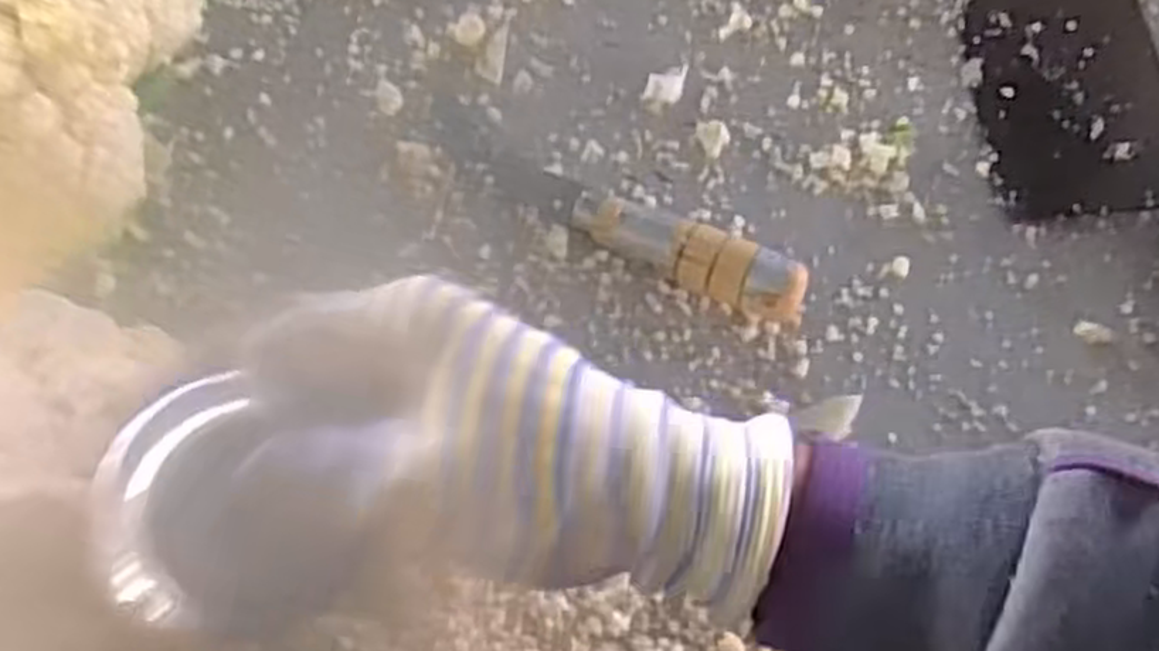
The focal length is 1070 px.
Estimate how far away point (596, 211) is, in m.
0.417
